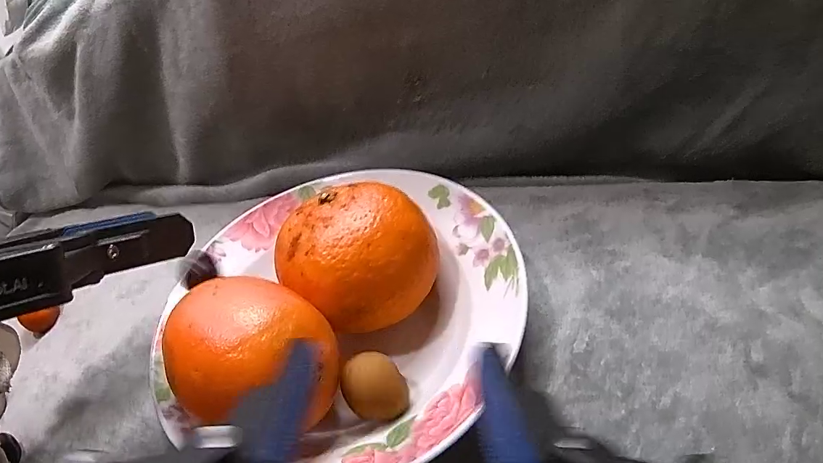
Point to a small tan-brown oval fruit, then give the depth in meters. (x=376, y=385), 0.16 meters
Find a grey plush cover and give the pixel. (x=715, y=326)
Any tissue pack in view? no
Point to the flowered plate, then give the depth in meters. (x=498, y=246), 0.19 meters
